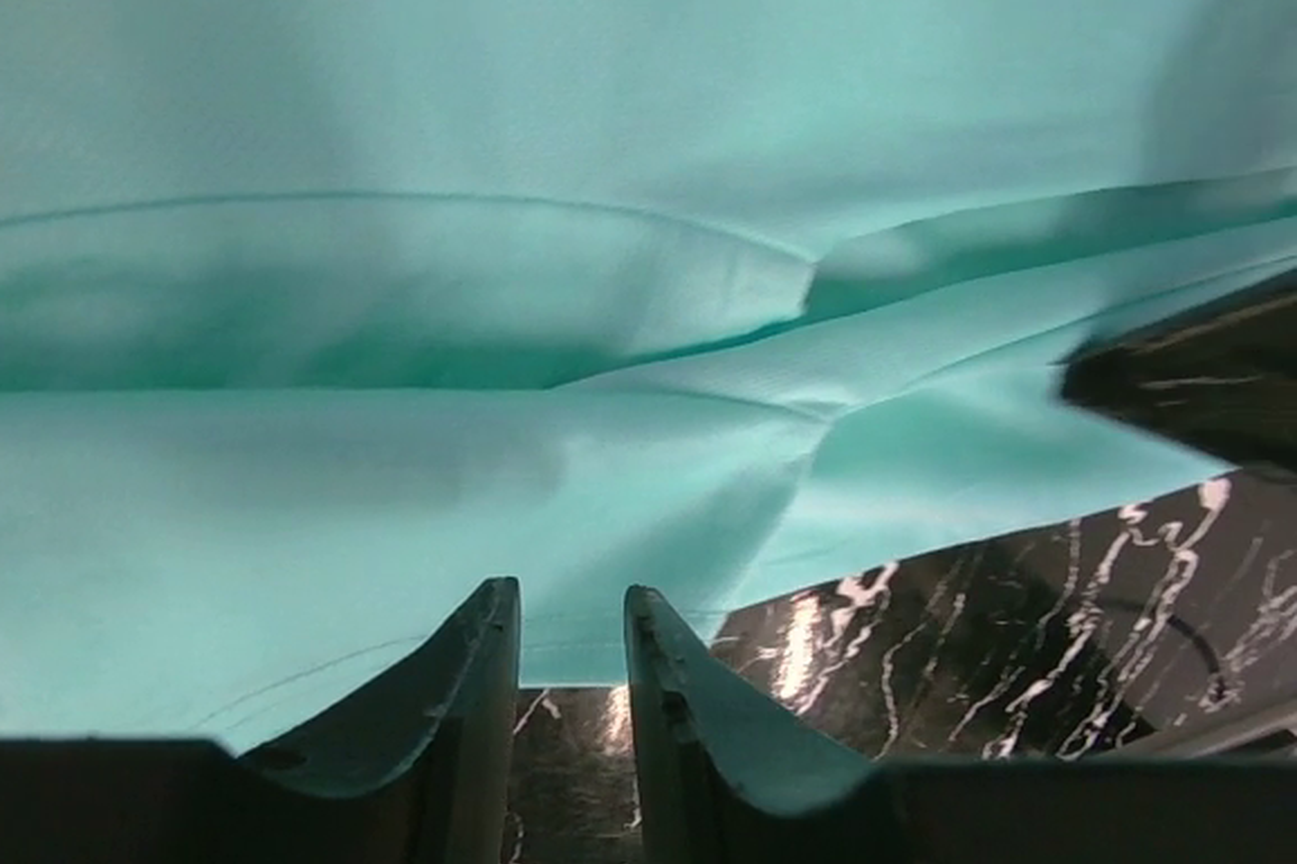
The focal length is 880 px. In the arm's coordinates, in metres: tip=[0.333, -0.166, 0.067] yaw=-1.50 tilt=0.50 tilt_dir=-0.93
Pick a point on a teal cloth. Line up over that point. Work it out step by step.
Teal cloth: at (322, 286)
Where the gripper would land: (493, 479)
Gap right in the image ~ -0.026 m
Gap up in the image ~ 0.041 m
Image right, in the arm's axes = (cos(yaw), sin(yaw)) = (cos(-1.50), sin(-1.50)) = (0.071, -0.997)
Image up, in the arm's axes = (-sin(yaw), cos(yaw)) = (0.997, 0.071)
Move = gap right * image right + gap up * image up = -0.026 * (0.071, -0.997) + 0.041 * (0.997, 0.071) = (0.039, 0.029) m
Goal = tip + move = (0.333, -0.166) + (0.039, 0.029) = (0.372, -0.137) m
Length of the move = sqrt(0.039**2 + 0.029**2) = 0.049 m
Already lined up (within 0.02 m)? 0.049 >= 0.02, so no
